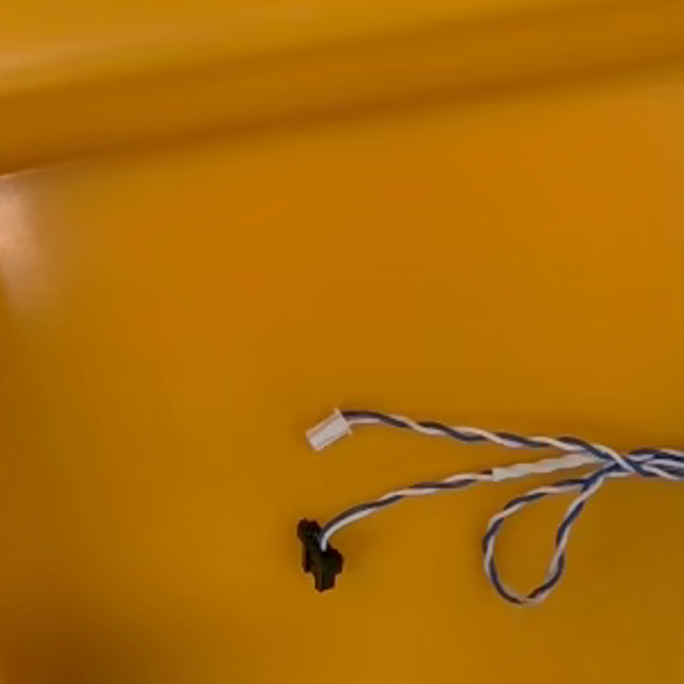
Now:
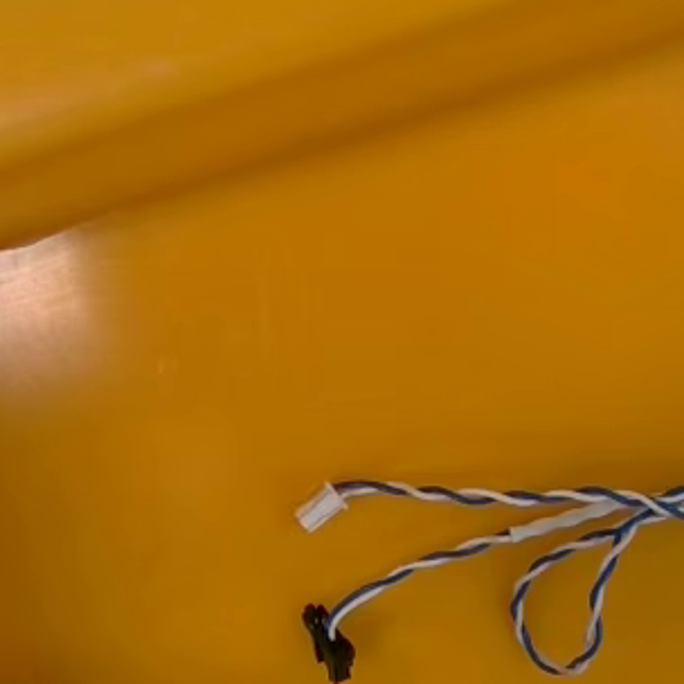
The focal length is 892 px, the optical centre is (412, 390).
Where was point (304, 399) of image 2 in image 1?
[327, 331]
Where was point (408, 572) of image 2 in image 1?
[398, 498]
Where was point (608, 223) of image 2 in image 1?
[612, 210]
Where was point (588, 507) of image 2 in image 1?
[564, 456]
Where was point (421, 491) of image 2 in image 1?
[421, 425]
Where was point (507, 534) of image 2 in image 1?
[490, 473]
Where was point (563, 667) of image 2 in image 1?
[524, 596]
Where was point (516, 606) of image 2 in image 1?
[488, 540]
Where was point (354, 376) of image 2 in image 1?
[374, 316]
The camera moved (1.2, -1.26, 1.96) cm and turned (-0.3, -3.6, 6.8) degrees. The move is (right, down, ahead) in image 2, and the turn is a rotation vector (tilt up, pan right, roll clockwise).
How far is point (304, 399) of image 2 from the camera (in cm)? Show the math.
Same point in image 1: (327, 331)
Lens distortion: small
With the camera's turn undone = (327, 331) rotated by (0.3, 3.6, -6.8) degrees = (377, 334)
Parallax in x = 377 − 304 = 73 px
Pixels from centre = 377 − 412 = -35 px
Depth = (focal length × move right − pixels from centre × move ahead) ÷ parallax = (892 × 1.2 − (-35) × 1.96) ÷ 73 = (1070.4 − (-68.6)) ÷ 73 = 1139 ÷ 73 = 15.6 cm
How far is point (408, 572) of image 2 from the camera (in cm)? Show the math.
Same point in image 1: (398, 498)
Lens distortion: small
With the camera's turn undone = (398, 498) rotated by (0.3, 3.6, -6.8) degrees = (467, 491)
Parallax in y = 491 − 572 = -81 px
Pixels from centre = 491 − 390 = 101 px
Depth = (focal length × move down − pixels from centre × move ahead) ÷ parallax = (892 × (-1.26) − 101 × 1.96) ÷ (-81) = (-1123.92 − 197.96) ÷ (-81) = -1321.88 ÷ (-81) = 16.3 cm
